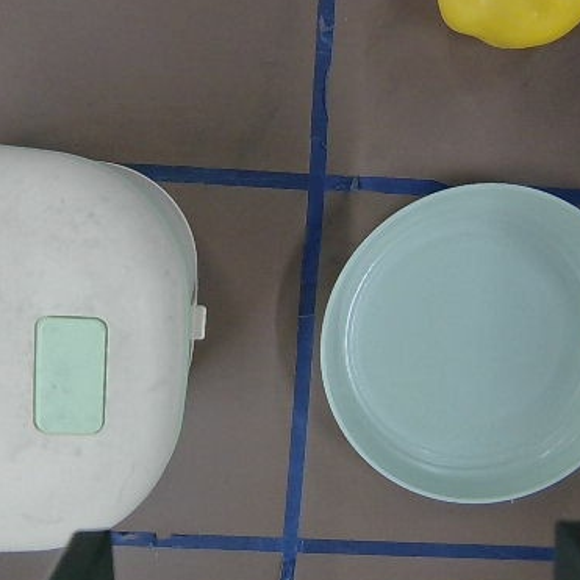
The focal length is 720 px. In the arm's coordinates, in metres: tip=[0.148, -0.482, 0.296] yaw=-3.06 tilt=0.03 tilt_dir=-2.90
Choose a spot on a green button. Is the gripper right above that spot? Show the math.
Green button: pixel (72, 344)
Going straight down, the gripper lands at: (281, 329)
Offset right in the picture: about -0.084 m
Offset up in the picture: about 0.026 m (measured parallel to the ground, though from here the point appears below the landing spot)
Picture right, in the arm's axes = (cos(yaw), sin(yaw)) = (cos(-3.06), sin(-3.06)) = (-0.997, -0.082)
Picture up, in the arm's axes = (-sin(yaw), cos(yaw)) = (0.082, -0.997)
Move = offset right * picture right + offset up * picture up = -0.084 * (-0.997, -0.082) + 0.026 * (0.082, -0.997) = (0.086, -0.019) m
New position = tip + move = (0.148, -0.482) + (0.086, -0.019) = (0.234, -0.501) m
Distance to move = sqrt(0.086^2 + (-0.019)^2) = 0.088 m
Lined up (within 0.02 m)? 0.088 >= 0.02, so no
